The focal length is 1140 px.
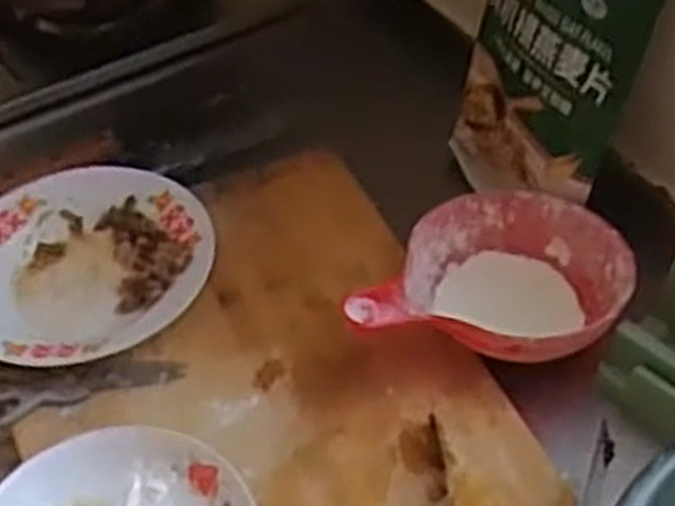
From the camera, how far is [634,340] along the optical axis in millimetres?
815

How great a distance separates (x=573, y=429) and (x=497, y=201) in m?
0.20

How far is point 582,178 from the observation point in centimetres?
89.2

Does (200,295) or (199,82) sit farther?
(199,82)

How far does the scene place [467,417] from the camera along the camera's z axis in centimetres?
82.2

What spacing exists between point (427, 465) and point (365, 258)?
8.83 inches

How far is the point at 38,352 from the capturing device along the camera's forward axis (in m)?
0.85

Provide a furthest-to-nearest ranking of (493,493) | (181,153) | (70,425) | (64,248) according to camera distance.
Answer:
1. (181,153)
2. (64,248)
3. (70,425)
4. (493,493)

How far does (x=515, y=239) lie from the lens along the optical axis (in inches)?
36.77

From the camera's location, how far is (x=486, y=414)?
824 millimetres

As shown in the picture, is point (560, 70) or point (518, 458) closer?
point (518, 458)

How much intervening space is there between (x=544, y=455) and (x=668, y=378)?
0.10 m

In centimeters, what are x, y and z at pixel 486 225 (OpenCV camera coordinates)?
(12.2, -2.3, 92.6)

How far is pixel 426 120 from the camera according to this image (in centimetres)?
108.1

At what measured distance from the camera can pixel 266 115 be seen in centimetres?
110.2

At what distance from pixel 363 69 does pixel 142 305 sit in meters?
0.37

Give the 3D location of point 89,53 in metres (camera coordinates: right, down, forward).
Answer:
(-0.260, -0.210, 1.232)

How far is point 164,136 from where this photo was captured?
3.554 ft

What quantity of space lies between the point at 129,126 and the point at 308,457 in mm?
439

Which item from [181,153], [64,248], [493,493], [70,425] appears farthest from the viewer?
[181,153]

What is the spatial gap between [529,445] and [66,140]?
0.54m

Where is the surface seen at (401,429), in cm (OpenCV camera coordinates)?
(4.6, 12.7, 81.1)

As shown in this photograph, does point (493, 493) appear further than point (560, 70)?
No
